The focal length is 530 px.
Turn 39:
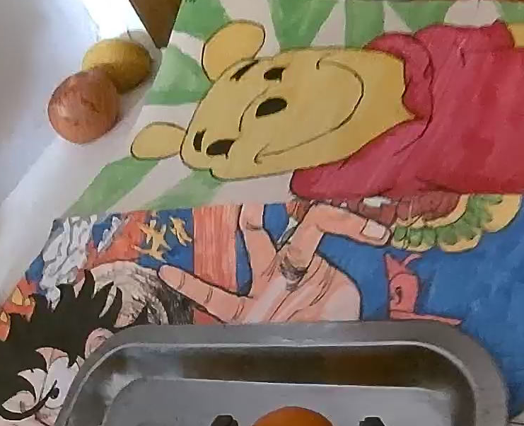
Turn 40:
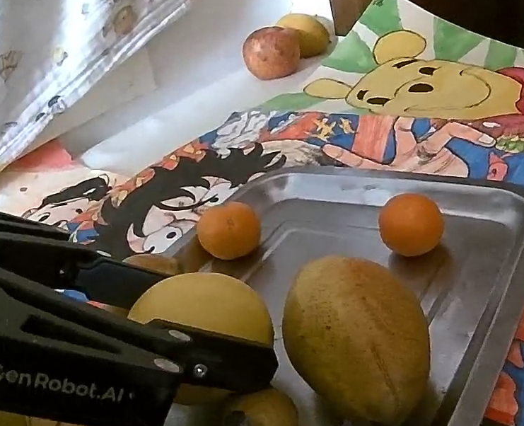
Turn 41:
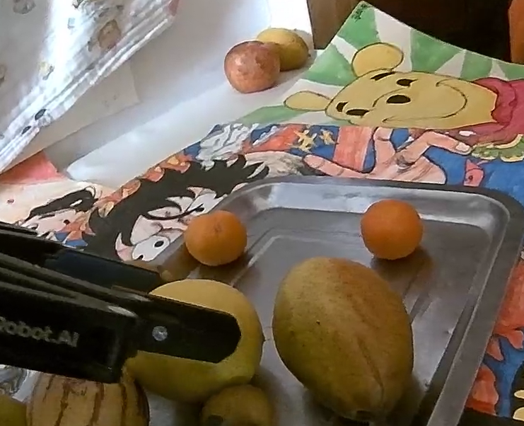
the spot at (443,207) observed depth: 298 millimeters
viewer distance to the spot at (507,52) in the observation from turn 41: 696 millimeters
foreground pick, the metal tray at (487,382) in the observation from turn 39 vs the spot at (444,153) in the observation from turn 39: the metal tray at (487,382) in the observation from turn 39
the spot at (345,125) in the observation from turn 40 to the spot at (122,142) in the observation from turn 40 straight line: 247 millimeters
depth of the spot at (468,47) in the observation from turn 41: 738 millimeters
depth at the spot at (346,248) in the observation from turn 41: 302 millimeters
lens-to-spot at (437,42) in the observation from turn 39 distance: 343 millimeters
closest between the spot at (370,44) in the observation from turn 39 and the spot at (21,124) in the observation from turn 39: the spot at (370,44) in the observation from turn 39
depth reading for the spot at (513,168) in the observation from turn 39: 235 millimeters
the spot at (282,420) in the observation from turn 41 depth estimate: 208 millimeters
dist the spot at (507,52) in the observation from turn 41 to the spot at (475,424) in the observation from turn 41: 668 millimeters
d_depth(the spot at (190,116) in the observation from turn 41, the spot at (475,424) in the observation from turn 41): 400 millimeters
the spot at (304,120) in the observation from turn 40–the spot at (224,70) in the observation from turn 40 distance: 238 millimeters
